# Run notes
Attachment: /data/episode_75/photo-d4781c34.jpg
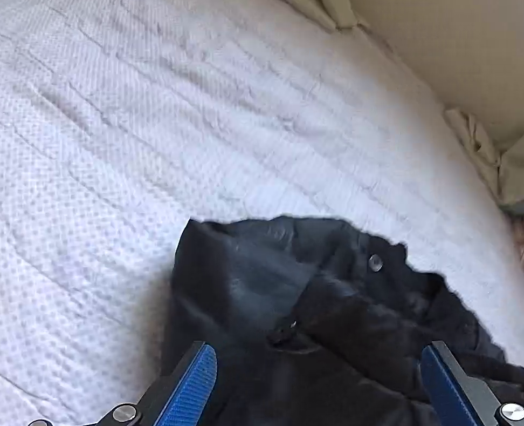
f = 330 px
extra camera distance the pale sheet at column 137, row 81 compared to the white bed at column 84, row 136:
56 millimeters
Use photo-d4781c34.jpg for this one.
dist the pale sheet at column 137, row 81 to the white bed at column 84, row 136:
90 millimeters
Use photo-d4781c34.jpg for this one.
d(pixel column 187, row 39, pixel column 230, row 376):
377 millimeters
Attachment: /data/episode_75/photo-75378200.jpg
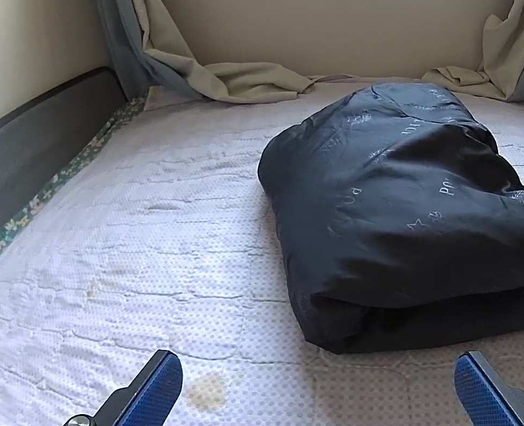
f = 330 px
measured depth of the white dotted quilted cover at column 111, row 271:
370 millimeters
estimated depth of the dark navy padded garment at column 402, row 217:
195 millimeters
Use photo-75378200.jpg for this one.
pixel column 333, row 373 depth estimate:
212 millimeters
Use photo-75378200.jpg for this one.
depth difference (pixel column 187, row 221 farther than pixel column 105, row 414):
363 millimeters
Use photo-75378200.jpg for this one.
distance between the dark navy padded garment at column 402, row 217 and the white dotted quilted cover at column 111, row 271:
330 millimeters
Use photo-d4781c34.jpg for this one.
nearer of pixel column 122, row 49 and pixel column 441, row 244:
pixel column 122, row 49
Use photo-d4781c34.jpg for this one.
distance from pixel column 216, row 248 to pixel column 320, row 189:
212 millimeters
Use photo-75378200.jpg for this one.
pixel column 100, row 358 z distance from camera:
260 millimeters
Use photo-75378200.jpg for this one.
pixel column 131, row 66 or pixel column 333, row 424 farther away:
pixel column 131, row 66
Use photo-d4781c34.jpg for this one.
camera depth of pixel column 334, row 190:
387 millimeters
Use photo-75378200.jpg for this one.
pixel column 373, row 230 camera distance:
194 millimeters
